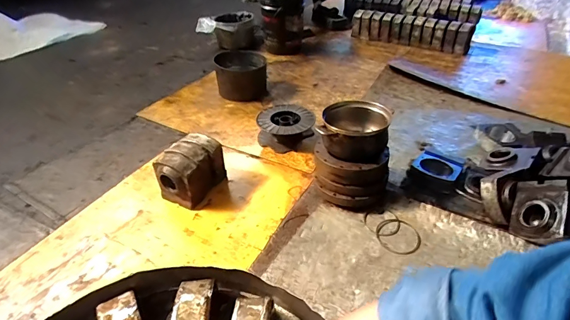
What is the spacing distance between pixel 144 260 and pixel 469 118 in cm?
149.3

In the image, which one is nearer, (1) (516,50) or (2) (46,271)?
(2) (46,271)

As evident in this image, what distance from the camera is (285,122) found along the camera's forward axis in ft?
5.07

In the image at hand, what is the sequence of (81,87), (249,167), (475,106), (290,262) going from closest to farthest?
(290,262) < (249,167) < (475,106) < (81,87)

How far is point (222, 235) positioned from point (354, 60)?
1.43 metres

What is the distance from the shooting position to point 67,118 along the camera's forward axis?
1914mm

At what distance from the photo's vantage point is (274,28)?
232.4cm

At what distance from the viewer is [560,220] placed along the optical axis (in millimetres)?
1085

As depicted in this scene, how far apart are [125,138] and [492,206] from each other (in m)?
1.53

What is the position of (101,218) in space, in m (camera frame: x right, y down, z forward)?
(-0.645, 0.205, 1.277)

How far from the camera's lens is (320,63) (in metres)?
2.11

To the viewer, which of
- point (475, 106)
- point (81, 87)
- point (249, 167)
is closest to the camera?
point (249, 167)

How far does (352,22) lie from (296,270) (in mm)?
2007

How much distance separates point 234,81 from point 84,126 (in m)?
0.80

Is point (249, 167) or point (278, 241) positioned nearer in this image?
point (278, 241)

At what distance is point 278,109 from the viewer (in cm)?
159.3

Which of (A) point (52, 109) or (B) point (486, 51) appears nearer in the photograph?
(A) point (52, 109)

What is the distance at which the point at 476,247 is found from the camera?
1.12 metres

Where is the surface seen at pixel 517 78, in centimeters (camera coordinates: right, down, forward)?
(130.6, -45.9, 203.7)

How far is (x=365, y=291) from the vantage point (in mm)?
1009

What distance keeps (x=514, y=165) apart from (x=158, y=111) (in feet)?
5.20

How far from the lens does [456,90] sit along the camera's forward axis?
73.87 inches

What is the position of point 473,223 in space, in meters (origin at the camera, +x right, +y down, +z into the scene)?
(0.606, 0.206, 1.168)
